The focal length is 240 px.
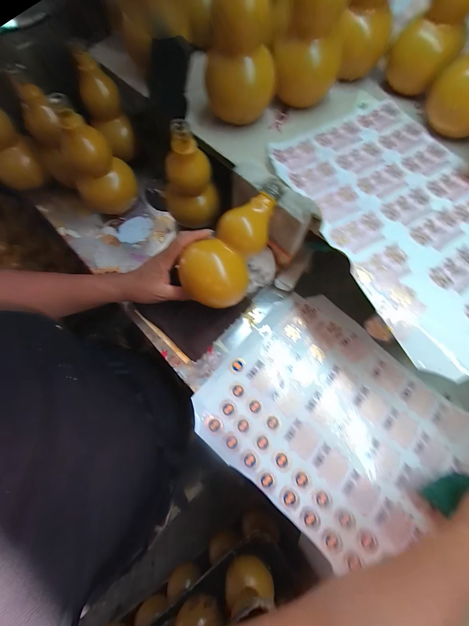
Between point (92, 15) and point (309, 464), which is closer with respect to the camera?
point (309, 464)

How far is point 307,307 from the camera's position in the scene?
0.431 metres

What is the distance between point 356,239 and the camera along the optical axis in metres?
0.313

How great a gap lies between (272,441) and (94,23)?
86.8 centimetres

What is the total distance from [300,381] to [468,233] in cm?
30.5

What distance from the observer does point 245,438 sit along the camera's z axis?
35.0 centimetres

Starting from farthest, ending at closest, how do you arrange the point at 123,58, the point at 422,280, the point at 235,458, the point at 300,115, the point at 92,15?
the point at 92,15 → the point at 123,58 → the point at 300,115 → the point at 235,458 → the point at 422,280

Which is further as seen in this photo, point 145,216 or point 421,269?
point 145,216

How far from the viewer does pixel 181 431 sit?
389 mm

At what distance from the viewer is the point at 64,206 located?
0.482m

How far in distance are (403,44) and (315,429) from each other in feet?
1.944

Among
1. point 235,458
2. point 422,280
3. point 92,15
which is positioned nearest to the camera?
point 422,280

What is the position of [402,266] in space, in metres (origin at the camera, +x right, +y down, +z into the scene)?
(0.212, -0.059, 0.301)

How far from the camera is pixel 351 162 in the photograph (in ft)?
1.169

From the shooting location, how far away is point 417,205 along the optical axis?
32.8 cm

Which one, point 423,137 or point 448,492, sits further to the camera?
point 423,137

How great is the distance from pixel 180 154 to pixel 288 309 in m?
0.294

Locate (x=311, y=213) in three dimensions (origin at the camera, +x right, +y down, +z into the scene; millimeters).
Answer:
(93, -121, 290)

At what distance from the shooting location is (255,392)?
1.231 ft

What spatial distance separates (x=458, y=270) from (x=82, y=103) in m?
0.633

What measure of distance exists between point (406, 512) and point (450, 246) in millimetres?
357

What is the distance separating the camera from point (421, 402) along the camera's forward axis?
0.363 meters

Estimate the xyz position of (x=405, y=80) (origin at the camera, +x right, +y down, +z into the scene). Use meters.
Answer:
(0.280, -0.381, 0.391)
